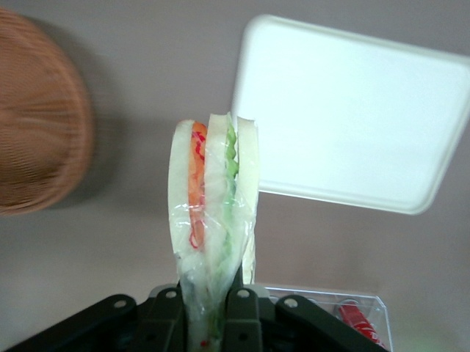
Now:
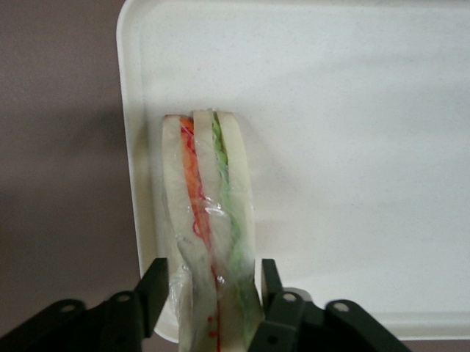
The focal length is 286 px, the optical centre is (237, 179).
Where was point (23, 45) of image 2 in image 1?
[200, 29]
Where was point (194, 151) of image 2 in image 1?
moved
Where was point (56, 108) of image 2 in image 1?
[206, 59]
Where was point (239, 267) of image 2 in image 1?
moved
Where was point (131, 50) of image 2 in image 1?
[246, 39]
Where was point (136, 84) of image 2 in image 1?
[245, 55]
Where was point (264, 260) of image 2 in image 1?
on the gripper
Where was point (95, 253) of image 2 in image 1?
hidden
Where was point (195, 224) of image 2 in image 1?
moved
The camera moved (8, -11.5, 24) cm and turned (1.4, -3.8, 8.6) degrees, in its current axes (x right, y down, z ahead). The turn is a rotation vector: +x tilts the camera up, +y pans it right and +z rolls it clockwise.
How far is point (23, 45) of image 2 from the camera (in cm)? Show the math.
In image 1: (200, 29)
Lens distortion: small
Without the rotation = (200, 29) rotated by (-1.4, 3.8, -8.6) degrees = (198, 45)
Shift in x = 198 − 23 = 175 px
Pixels from centre = 198 − 237 = -39 px
Depth = (focal length × move right − pixels from centre × move ahead) / shift = (286 × 8 − (-39) × 24) / 175 = (2288 − (-936)) / 175 = 3224 / 175 = 18.4 cm
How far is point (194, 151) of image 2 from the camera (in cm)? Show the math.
In image 1: it moved, so can't triangulate
Depth by eye ≈ 16.9 cm
